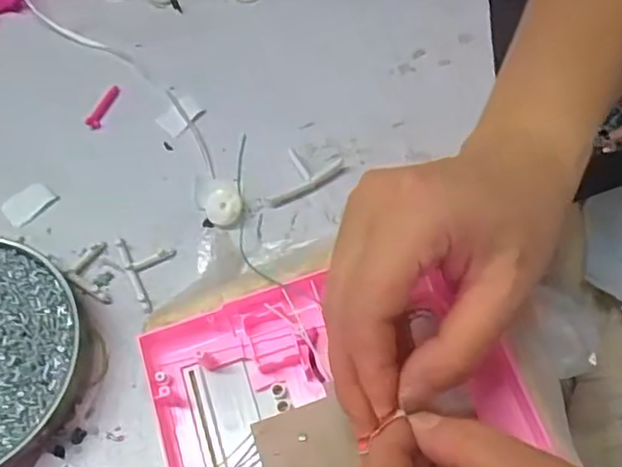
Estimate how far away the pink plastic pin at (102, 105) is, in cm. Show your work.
Opposite edges: (120, 88), (88, 128)
True size ≈ 3.3 cm
Size in pixels = √((120 - 88)² + (128 - 88)²) = 51 px
Focal length ≈ 620 px
Depth = focal length × true size / size in pixels = 620 × 3.3 / 51 = 40.1 cm
